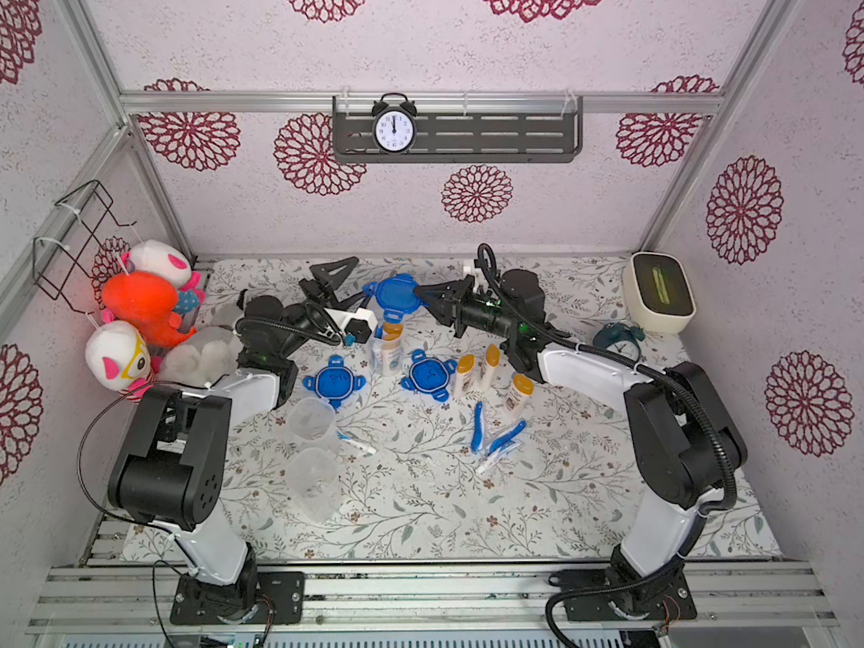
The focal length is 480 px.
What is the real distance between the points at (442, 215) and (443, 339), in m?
0.324
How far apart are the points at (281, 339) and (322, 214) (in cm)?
53.5
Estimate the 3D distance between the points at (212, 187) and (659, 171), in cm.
103.2
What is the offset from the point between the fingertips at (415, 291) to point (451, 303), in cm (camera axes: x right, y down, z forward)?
5.4, 2.1, -8.0
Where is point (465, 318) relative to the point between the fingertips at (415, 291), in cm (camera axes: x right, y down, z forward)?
8.0, 4.6, -6.2
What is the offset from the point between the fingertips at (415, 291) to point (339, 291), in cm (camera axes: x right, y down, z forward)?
-12.6, 0.2, -8.7
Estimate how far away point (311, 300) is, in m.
0.783
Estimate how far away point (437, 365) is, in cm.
103.2
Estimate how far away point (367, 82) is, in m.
0.933
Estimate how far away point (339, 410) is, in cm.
97.1
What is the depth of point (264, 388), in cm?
68.5
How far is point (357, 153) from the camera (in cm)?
106.0
